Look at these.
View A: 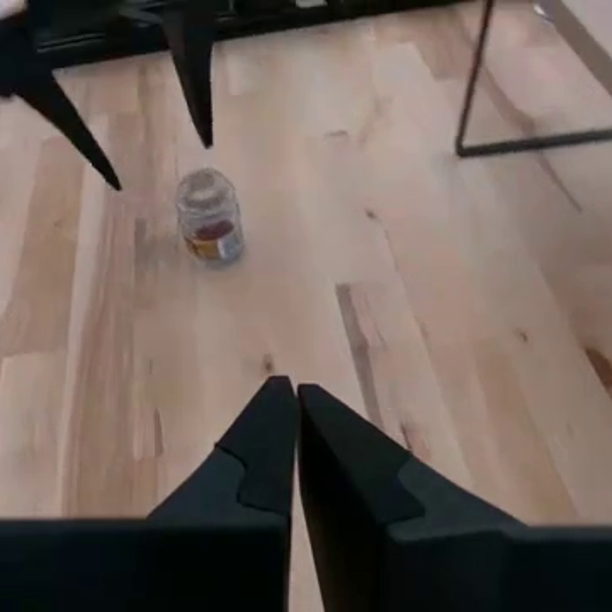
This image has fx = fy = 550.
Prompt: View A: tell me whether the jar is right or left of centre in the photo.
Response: left

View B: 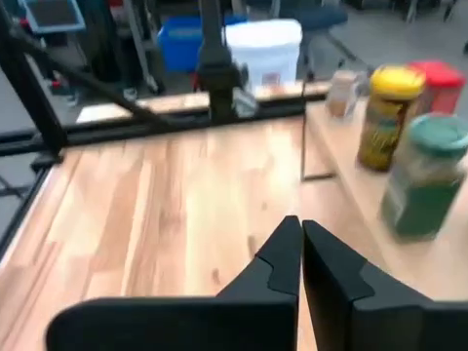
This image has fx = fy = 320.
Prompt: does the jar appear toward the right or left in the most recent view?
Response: right

